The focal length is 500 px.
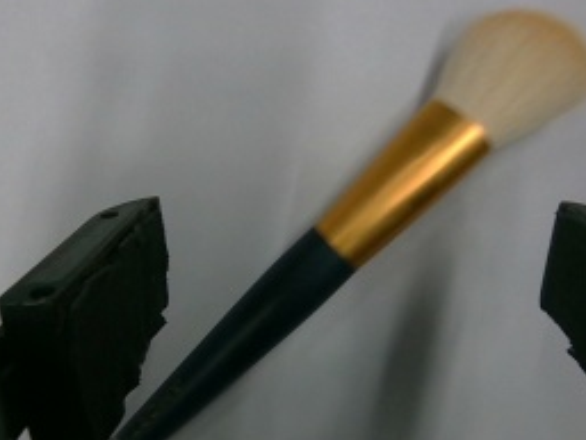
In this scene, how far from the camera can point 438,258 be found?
140mm

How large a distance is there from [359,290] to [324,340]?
0.017m

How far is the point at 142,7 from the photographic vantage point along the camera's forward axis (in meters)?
0.147

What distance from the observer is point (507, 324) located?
5.44 inches

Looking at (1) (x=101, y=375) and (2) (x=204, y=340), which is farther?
(2) (x=204, y=340)

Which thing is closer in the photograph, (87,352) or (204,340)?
(87,352)

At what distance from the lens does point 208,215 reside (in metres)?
0.145

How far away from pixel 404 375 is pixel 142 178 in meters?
0.095

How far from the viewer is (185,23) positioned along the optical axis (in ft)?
0.479

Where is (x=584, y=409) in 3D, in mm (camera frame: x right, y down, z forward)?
(82, 53, 136)

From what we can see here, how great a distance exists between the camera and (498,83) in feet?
0.419

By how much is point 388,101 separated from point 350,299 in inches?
2.27

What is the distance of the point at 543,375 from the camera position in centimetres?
13.7

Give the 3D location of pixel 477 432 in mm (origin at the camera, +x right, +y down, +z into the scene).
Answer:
(52, 60, 138)

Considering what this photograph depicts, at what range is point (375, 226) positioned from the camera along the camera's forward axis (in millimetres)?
129

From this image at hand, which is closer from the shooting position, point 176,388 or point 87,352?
point 87,352

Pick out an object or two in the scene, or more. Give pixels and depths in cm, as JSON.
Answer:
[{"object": "dark handle", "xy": [249, 331], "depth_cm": 13.6}]

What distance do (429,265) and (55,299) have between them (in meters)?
0.102
